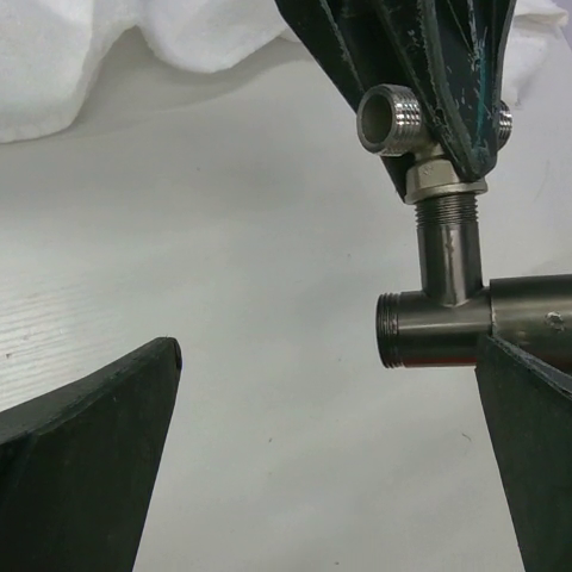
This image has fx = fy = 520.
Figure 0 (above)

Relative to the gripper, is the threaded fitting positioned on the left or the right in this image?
Right.

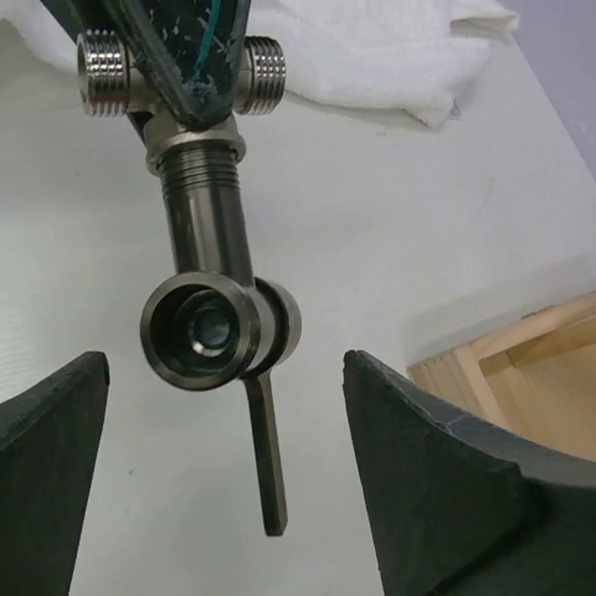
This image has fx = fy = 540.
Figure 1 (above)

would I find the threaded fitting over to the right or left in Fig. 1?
Left.

